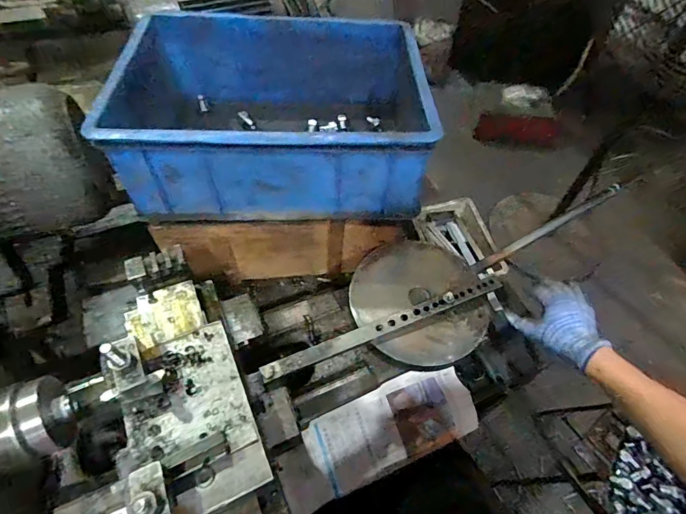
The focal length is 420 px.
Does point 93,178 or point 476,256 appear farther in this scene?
point 476,256

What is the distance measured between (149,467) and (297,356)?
7.40 inches

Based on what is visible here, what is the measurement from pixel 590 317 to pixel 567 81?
1.987m

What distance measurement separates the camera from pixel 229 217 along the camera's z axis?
584 mm

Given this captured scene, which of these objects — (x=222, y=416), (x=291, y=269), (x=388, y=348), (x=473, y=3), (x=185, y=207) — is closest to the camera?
(x=222, y=416)

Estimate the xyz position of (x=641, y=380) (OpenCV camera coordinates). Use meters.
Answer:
(0.347, 0.143, 0.462)

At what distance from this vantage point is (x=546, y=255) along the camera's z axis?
5.719 feet

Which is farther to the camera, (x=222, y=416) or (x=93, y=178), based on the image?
(x=93, y=178)

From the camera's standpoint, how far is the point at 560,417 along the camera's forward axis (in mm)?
693

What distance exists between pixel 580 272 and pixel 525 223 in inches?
11.95

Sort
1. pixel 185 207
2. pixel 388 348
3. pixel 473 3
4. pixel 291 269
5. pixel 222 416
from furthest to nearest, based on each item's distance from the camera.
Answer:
pixel 473 3 → pixel 291 269 → pixel 185 207 → pixel 388 348 → pixel 222 416

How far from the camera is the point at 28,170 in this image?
1.744ft

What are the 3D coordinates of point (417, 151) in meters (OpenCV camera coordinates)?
(0.089, -0.125, 0.486)

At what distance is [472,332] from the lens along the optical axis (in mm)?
534

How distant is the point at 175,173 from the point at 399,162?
27.3 centimetres

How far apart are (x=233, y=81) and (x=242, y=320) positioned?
40.7 centimetres

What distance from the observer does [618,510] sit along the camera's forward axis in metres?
0.578

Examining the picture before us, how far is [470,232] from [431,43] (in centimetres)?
198.4

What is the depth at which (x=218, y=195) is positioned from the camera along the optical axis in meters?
0.552

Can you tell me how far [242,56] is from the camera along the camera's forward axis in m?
0.679

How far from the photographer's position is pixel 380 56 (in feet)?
2.229

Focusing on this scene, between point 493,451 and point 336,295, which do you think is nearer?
point 336,295

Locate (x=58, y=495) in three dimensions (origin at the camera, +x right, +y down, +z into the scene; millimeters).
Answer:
(-301, 253, 459)
